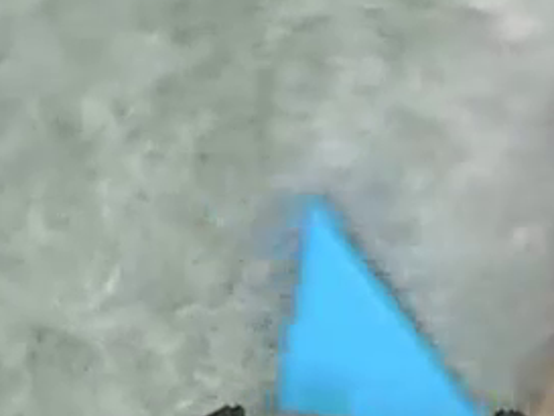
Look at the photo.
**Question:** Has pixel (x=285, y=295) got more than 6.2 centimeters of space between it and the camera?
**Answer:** Yes

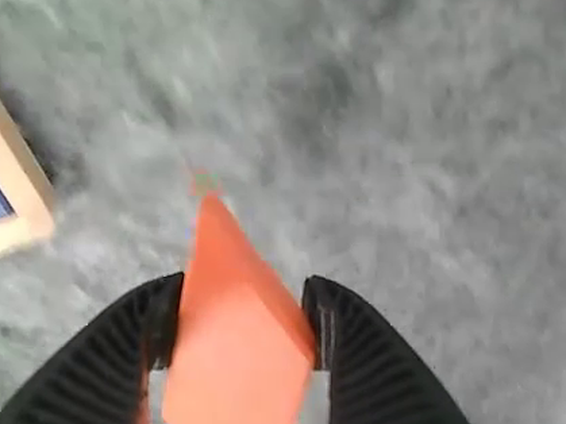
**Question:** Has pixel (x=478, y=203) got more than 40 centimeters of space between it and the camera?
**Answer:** No

